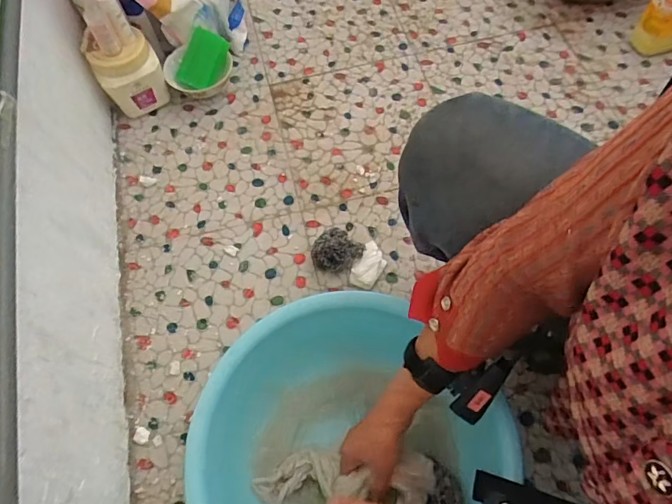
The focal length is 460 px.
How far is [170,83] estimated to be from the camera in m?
0.84

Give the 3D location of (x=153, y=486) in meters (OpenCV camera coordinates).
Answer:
(-0.238, 0.306, 0.601)

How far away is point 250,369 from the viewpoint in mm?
584

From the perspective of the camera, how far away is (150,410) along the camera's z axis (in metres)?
0.64

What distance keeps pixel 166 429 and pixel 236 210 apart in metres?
0.35

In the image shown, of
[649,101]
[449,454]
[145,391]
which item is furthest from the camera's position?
[649,101]

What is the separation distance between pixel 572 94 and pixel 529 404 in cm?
57.0

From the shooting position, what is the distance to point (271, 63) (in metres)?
0.92

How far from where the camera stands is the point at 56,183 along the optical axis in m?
0.61

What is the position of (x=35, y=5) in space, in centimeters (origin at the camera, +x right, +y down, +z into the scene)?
(-44.7, -36.7, 68.4)

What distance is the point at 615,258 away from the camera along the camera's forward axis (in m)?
0.24

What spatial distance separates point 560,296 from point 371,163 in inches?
20.38

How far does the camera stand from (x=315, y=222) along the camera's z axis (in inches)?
30.08

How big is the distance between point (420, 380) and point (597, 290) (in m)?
0.23

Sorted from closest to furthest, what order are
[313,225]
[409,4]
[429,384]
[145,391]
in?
[429,384], [145,391], [313,225], [409,4]

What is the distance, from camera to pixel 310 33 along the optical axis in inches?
37.78

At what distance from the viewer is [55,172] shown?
24.11 inches

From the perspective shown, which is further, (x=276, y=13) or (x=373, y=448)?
(x=276, y=13)

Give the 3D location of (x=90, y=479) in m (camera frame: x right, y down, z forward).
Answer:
(-0.274, 0.254, 0.513)

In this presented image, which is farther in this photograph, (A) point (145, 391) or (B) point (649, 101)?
(B) point (649, 101)

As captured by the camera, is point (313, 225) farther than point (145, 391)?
Yes

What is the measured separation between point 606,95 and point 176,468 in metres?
0.94

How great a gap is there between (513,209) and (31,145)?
56.5cm
